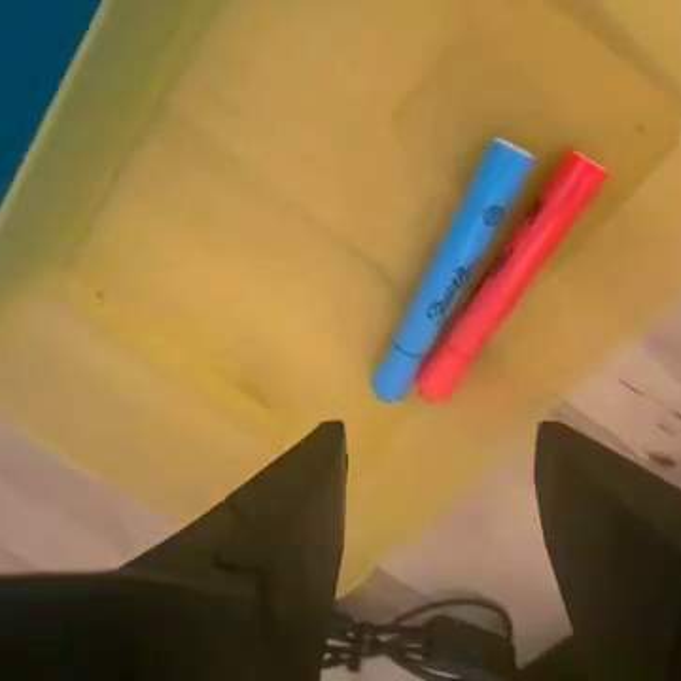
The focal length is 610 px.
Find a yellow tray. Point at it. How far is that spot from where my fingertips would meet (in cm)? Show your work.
Where the fingertips would meet: at (444, 449), depth ≈ 10.9 cm
Yellow tray: at (167, 246), depth ≈ 26.5 cm
Ahead = object depth - fingertip depth = 26.5 - 10.9 = 15.6 cm
Right of the fingertips ≈ -10.5 cm
Down from the fingertips ≈ -6.1 cm
Total distance = √(ahead² + right² + down²) = √(15.6² + (-10.5)² + (-6.1)²) = 19.8 cm
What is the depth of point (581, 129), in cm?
23.5
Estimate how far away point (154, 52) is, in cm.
22.5
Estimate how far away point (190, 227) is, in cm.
26.1
